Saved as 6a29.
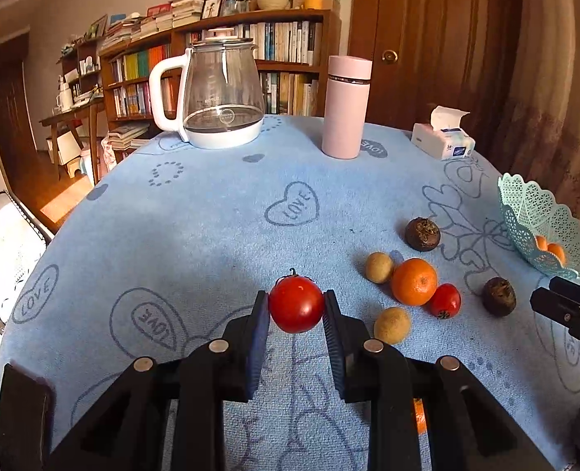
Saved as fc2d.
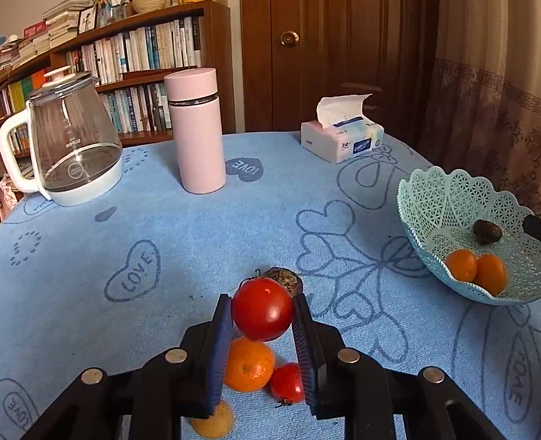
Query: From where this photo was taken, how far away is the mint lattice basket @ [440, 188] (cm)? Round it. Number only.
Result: 33
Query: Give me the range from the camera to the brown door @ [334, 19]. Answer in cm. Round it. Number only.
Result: 92
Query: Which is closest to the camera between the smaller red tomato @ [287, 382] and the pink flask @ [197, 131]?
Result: smaller red tomato
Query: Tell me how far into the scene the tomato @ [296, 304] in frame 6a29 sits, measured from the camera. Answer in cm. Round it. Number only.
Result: 11
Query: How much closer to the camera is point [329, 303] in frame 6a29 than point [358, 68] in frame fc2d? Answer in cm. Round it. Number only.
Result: 92
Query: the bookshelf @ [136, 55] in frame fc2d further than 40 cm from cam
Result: Yes.
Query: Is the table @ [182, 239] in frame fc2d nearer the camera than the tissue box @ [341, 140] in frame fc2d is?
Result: Yes.
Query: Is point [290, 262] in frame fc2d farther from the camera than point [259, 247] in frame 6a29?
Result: Yes.
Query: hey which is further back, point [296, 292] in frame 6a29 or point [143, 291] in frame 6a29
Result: point [143, 291] in frame 6a29
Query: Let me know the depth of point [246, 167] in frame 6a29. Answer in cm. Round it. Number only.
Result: 34
